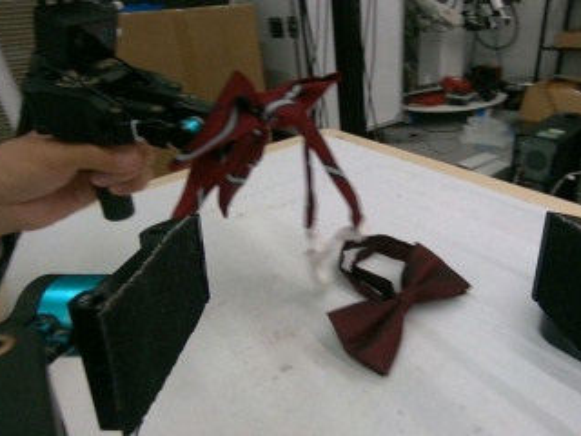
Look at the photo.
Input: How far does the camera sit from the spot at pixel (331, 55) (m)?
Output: 1.476
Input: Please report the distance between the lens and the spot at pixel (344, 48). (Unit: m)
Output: 1.379
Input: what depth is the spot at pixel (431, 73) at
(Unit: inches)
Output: 114.8
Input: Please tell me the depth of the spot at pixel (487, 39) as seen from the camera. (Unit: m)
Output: 3.103
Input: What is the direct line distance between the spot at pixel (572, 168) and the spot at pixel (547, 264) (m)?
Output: 1.762
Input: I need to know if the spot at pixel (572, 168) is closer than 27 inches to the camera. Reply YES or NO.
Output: NO
